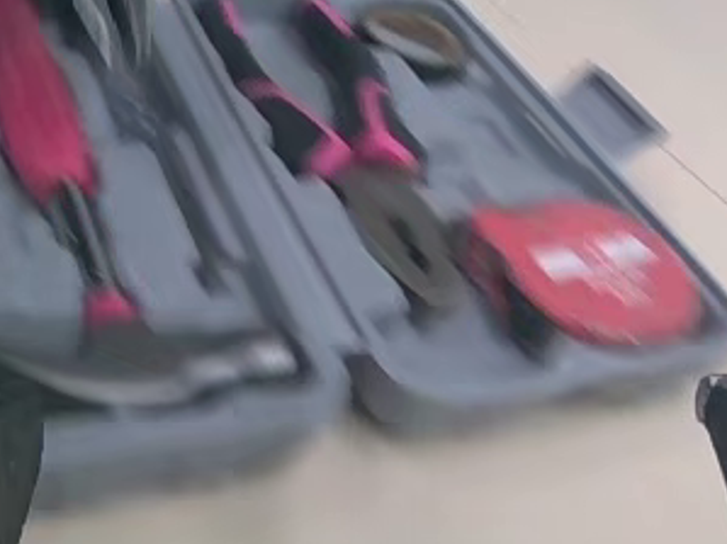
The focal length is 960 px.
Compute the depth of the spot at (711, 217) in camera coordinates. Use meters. Approximately 0.359 m
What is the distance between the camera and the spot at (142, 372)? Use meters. Approximately 0.202 m
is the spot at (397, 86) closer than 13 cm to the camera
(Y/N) N
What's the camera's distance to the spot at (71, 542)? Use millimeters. Approximately 181 mm
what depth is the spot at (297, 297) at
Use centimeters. Approximately 23.3 cm
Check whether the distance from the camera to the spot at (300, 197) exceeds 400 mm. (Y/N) N
